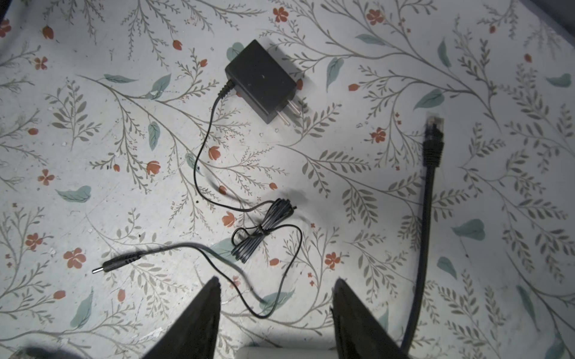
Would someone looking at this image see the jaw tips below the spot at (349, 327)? No.
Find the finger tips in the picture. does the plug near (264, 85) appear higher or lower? Higher.
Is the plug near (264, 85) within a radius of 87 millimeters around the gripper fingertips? No.
